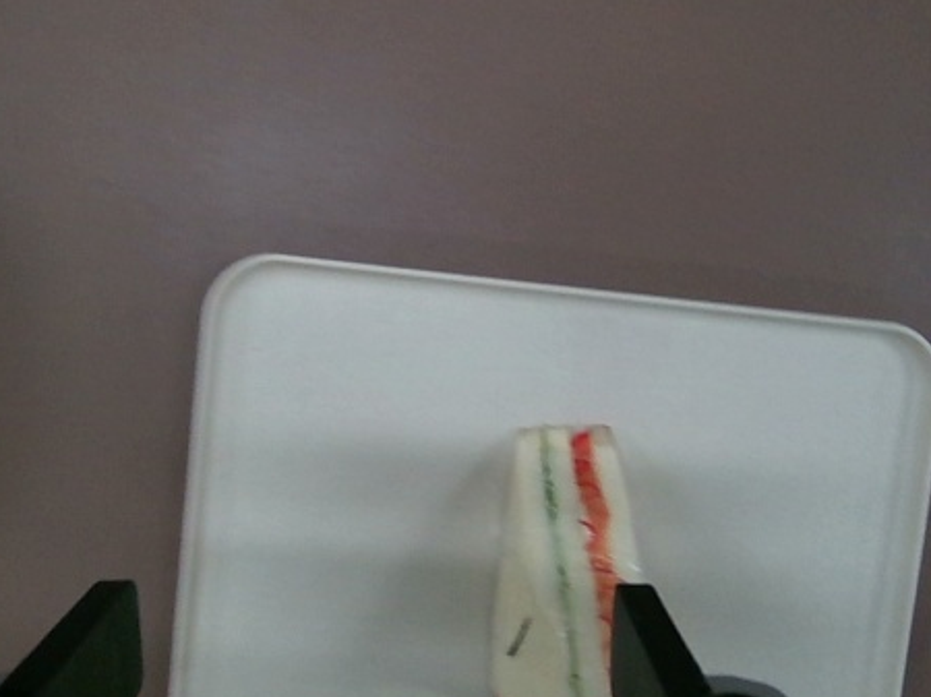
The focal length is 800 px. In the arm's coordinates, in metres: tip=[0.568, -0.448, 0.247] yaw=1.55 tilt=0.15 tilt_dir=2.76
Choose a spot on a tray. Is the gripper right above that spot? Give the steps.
Tray: at (365, 394)
Going straight down, the gripper lands at: (390, 428)
Offset right in the image: about -0.012 m
Offset up in the image: about 0.018 m
Image right, in the arm's axes = (cos(yaw), sin(yaw)) = (cos(1.55), sin(1.55)) = (0.021, 1.000)
Image up, in the arm's axes = (-sin(yaw), cos(yaw)) = (-1.000, 0.021)
Move = offset right * image right + offset up * image up = -0.012 * (0.021, 1.000) + 0.018 * (-1.000, 0.021) = (-0.018, -0.012) m
Goal = tip + move = (0.568, -0.448) + (-0.018, -0.012) = (0.550, -0.460) m
Length of the move = sqrt((-0.018)^2 + (-0.012)^2) = 0.022 m
Lined up (within 0.02 m)? 0.022 >= 0.02, so no
